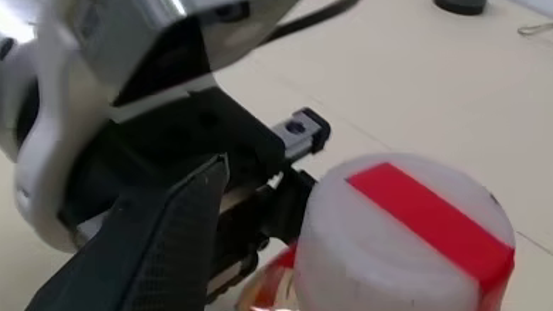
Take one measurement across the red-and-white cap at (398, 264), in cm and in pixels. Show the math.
Real span ≈ 3.7 cm
Edge pixels: (302, 233), (501, 299)
Span in the image = √((501 − 302)² + (299 − 233)²) = 210 px
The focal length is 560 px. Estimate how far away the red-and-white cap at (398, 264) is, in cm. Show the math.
Depth = focal length × real span ÷ span in the image = 560 × 3.7 ÷ 210 = 9.9 cm
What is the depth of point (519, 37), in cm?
63.8
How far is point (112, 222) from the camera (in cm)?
7.2
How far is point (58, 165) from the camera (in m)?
0.151
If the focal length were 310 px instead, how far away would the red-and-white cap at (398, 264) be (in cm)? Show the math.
Depth = focal length × real span ÷ span in the image = 310 × 3.7 ÷ 210 = 5.5 cm
